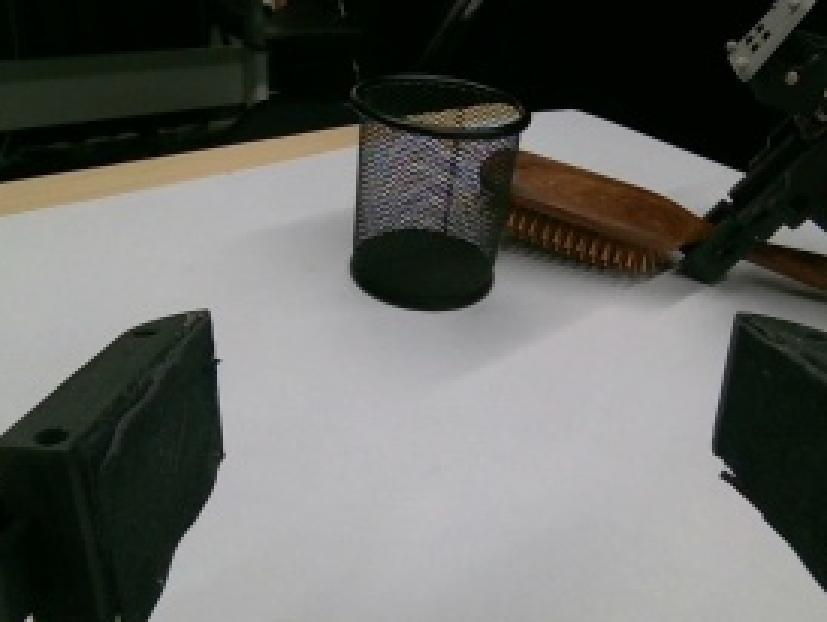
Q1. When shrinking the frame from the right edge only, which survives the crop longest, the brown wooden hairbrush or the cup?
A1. The cup

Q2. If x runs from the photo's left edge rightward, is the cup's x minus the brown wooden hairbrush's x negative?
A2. Yes

